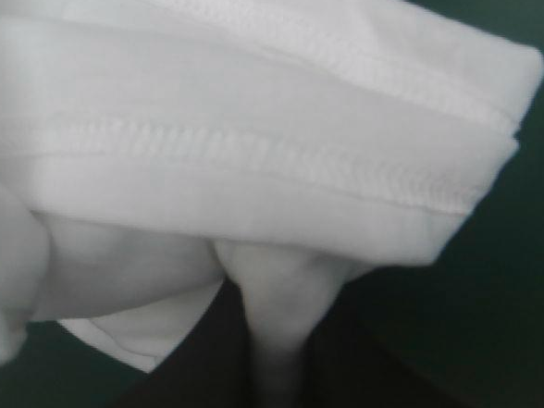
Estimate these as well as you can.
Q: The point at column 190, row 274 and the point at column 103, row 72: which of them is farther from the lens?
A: The point at column 190, row 274
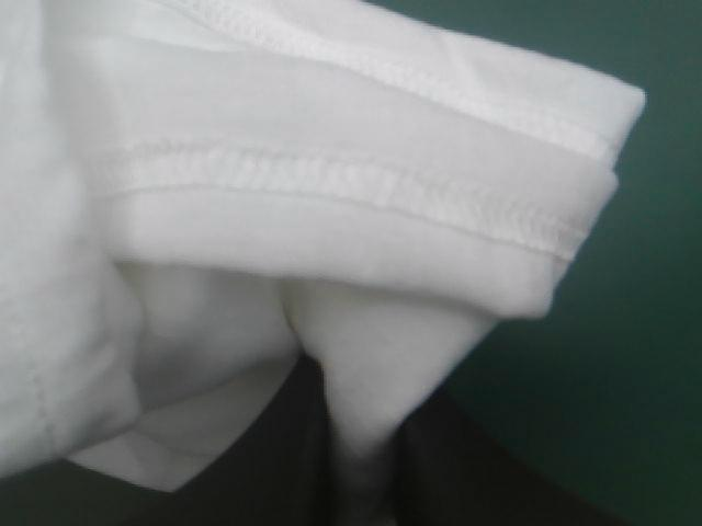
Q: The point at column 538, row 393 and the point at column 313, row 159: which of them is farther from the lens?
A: The point at column 538, row 393
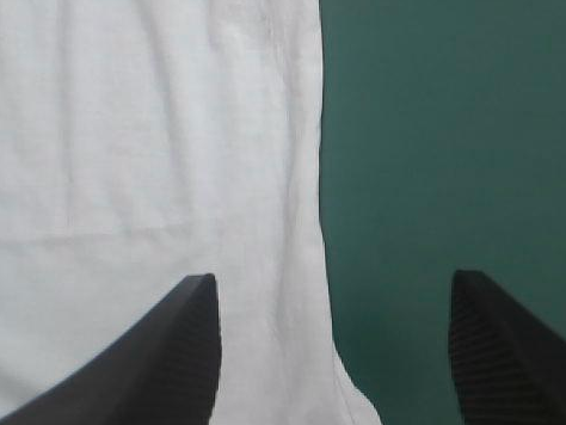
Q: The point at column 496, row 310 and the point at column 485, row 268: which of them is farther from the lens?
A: The point at column 485, row 268
